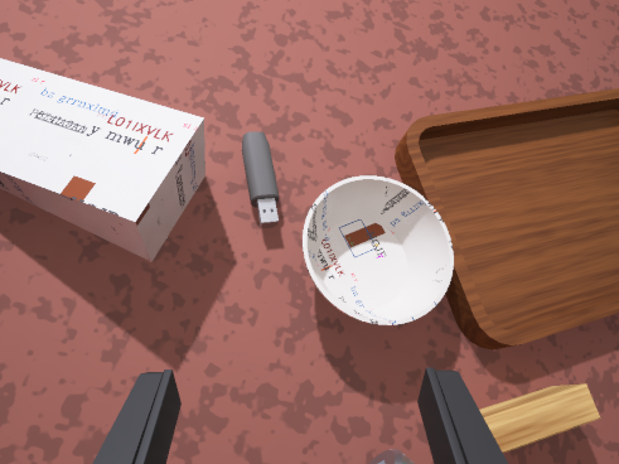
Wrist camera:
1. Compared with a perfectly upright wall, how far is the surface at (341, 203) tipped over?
roughly 26°
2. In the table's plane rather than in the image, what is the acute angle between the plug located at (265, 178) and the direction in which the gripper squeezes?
roughly 80°
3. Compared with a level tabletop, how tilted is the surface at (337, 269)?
roughly 0°
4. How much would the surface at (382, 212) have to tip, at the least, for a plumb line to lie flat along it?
roughly 29°
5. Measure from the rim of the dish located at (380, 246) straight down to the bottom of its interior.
roughly 2.2 centimetres
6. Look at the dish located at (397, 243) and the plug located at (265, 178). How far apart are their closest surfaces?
roughly 1.6 centimetres
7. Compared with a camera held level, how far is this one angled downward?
roughly 64°
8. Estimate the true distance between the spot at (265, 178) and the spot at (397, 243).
roughly 7.1 centimetres
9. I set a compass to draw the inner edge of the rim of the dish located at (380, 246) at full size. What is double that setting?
roughly 6.4 centimetres
